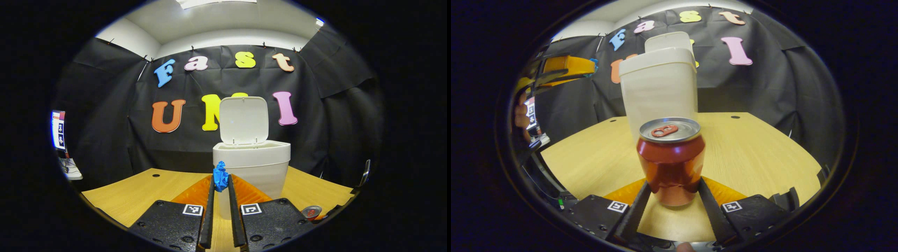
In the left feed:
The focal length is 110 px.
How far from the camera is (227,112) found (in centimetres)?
40.6

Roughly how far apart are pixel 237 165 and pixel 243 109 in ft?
0.829

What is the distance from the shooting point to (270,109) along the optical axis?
772mm

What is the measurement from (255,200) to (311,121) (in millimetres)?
861

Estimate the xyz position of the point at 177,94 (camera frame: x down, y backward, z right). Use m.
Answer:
(-0.314, -0.812, -0.362)

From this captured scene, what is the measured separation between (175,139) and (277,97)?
0.842 meters

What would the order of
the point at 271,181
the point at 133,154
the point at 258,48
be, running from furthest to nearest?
the point at 258,48, the point at 133,154, the point at 271,181

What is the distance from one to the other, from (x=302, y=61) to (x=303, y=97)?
1.658 ft

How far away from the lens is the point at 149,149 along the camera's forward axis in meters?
0.723

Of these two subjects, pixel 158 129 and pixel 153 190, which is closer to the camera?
pixel 153 190

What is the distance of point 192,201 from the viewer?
0.249 ft

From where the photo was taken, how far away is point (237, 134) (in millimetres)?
407

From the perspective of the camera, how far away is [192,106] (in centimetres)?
79.1

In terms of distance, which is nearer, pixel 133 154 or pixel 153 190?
pixel 153 190

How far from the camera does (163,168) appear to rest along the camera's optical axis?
0.719 meters

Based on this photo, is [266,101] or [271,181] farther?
[266,101]

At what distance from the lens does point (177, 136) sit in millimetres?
745

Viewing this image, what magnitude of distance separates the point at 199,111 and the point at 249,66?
62.8 cm

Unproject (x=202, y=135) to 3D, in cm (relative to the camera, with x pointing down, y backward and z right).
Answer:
(4.9, -75.2, -13.6)

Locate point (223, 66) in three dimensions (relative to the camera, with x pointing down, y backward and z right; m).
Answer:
(-0.610, -0.826, 0.006)

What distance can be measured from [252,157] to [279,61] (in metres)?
1.106

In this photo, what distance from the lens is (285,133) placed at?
0.721 meters

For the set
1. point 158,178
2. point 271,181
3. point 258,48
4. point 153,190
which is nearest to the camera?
point 271,181
